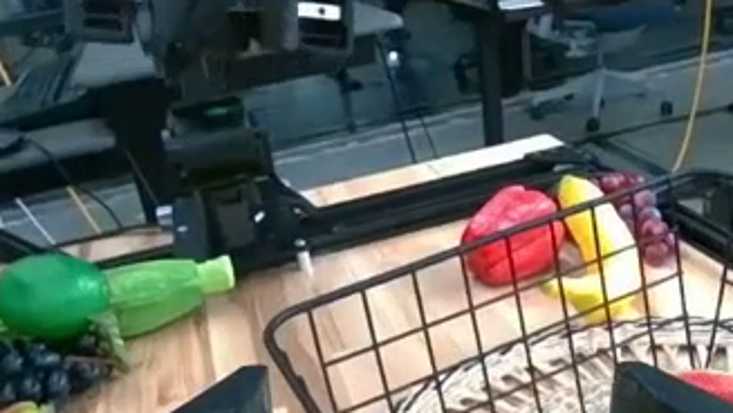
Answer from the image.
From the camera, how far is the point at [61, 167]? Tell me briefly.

Roughly 976 mm.

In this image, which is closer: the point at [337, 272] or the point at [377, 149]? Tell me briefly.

Should be the point at [337, 272].

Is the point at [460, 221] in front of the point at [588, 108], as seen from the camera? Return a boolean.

True

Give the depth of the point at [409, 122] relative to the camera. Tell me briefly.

Roughly 3647 mm.

